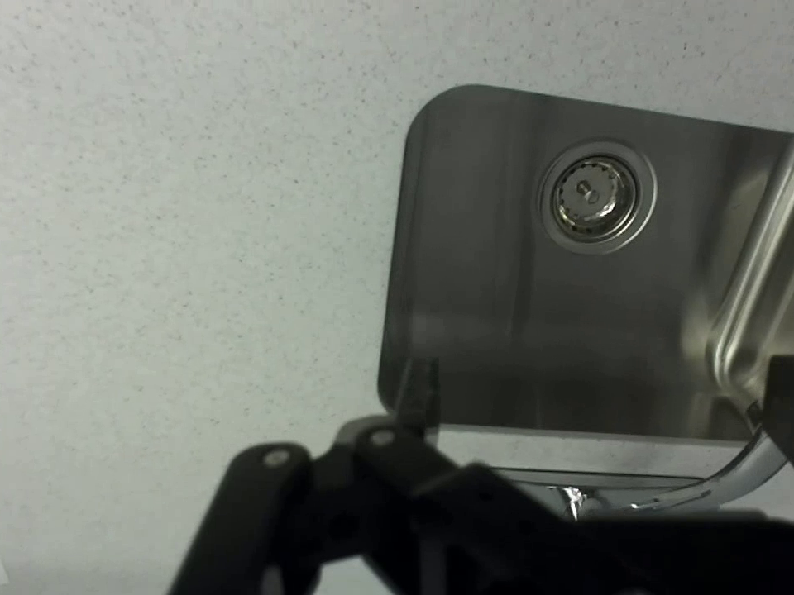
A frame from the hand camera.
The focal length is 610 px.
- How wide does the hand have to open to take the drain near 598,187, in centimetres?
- 11.2 cm.
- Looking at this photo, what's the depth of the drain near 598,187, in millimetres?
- 592 mm.
